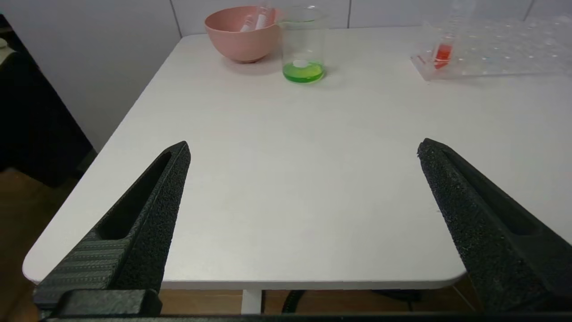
**Is the camera more than 0.29 metres away from the pink bowl near x=236, y=40? Yes or no?**
yes

**Camera-to-pixel x=338, y=239 range? Use m. A rough figure will do. Digits only.**
0.28

**i need the depth for the red-liquid tube near x=442, y=49
Use m. A rough figure will do. Digits only.**
0.46

**Please report the distance between the lens and pixel x=251, y=89. Use m. A rough figure will do. Digits only.**
0.47

**camera to pixel x=18, y=244 distance pls
Use m. A rough figure will do. Digits only.**
1.13

**How far from pixel x=60, y=194 is the pink bowl near x=236, y=40? Use m. A rough figure will do. Digits only.**
1.28

**What's the distance from my viewpoint to pixel x=263, y=239? Use m. A rough figure will do. Digits only.**
0.28

